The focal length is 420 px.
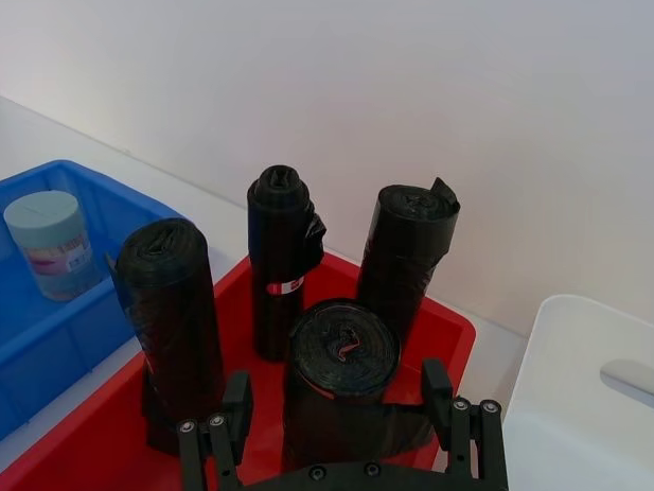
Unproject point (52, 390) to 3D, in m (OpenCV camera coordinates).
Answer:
(-0.189, 0.100, 0.285)

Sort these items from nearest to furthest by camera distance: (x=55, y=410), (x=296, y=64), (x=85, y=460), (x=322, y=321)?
1. (x=322, y=321)
2. (x=85, y=460)
3. (x=55, y=410)
4. (x=296, y=64)

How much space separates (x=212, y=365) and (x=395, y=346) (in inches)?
4.61

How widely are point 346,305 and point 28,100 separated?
65.4 cm

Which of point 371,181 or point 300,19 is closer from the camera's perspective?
point 300,19

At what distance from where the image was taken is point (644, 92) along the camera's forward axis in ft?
0.828

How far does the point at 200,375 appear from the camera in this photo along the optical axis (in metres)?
0.228

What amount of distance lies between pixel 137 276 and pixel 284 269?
104 mm

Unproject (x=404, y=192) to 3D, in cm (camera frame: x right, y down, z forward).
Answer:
(4.6, -3.1, 24.8)

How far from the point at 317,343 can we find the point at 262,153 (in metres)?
0.310

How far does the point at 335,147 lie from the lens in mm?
386

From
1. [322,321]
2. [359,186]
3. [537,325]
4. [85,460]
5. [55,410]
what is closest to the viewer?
[322,321]

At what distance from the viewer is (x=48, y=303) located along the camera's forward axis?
0.351 meters

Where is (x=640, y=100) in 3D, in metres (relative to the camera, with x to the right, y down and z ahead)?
(0.193, -0.089, 0.255)

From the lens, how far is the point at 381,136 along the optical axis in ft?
1.172

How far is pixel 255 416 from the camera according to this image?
301 millimetres

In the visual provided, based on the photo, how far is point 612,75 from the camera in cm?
25.6

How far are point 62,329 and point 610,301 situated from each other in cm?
40.6

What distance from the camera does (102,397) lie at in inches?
8.91

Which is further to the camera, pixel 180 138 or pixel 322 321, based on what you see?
pixel 180 138

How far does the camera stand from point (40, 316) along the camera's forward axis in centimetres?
34.1

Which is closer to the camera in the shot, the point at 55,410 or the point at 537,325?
the point at 537,325

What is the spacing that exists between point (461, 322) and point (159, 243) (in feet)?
0.703
